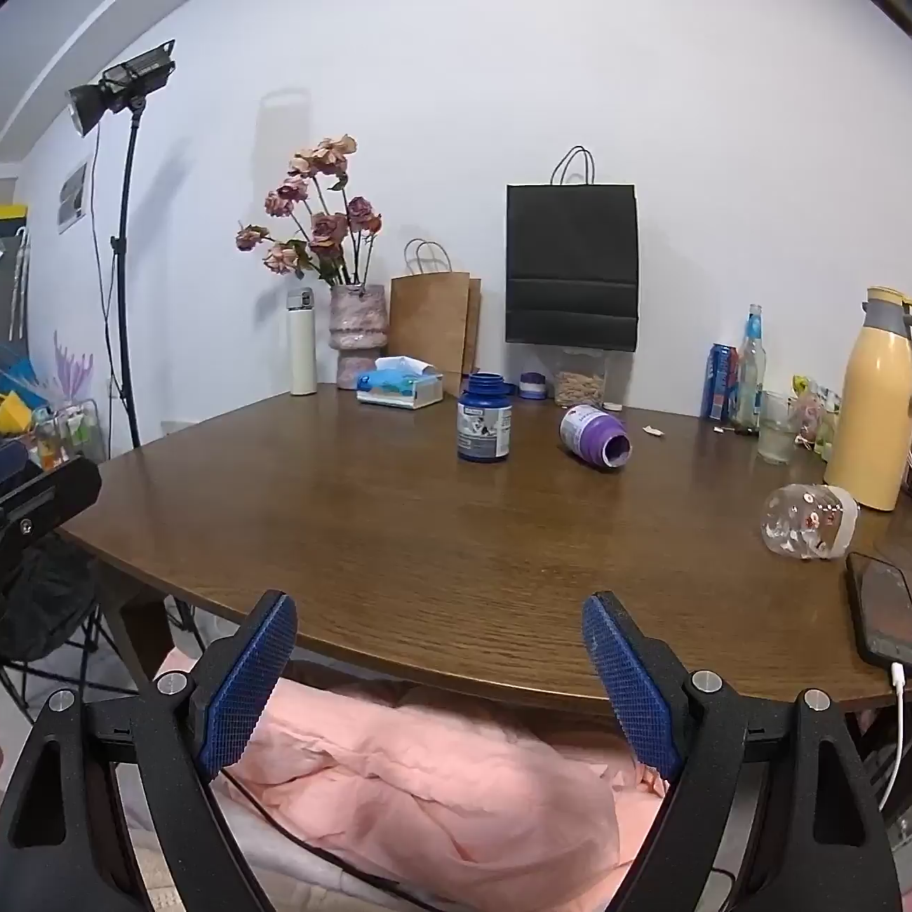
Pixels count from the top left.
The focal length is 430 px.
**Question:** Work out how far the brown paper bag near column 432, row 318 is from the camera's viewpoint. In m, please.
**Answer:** 0.862

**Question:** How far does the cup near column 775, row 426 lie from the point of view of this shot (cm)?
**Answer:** 52.6

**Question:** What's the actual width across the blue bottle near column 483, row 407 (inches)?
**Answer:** 2.4

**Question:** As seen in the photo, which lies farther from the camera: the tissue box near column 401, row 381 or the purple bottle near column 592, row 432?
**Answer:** tissue box

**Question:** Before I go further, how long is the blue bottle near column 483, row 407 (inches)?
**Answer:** 4.0

